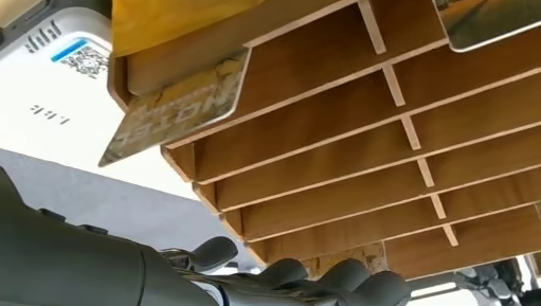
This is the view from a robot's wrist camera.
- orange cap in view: nope
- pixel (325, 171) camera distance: 20.7 cm
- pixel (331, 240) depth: 24.9 cm
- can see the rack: yep
